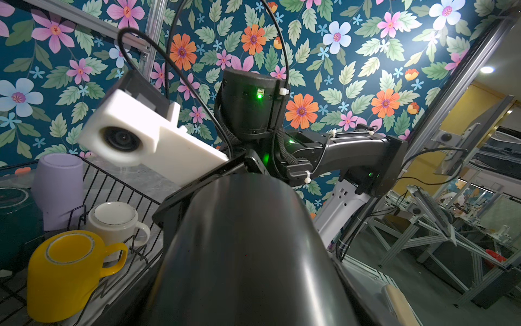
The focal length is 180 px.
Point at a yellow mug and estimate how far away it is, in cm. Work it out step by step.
Pixel: (66, 270)
Endpoints: (40, 244), (91, 293)
Apparent span = √((91 - 40)² + (293 - 244)²) = 71 px
Actual span ≈ 9.9 cm
Distance = focal length × actual span / apparent span = 180 × 9.9 / 71 = 25.1 cm
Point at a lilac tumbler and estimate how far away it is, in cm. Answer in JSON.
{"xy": [57, 189], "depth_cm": 34.3}
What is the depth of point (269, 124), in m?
0.213
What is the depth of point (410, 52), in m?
0.578
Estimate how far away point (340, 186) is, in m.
0.408
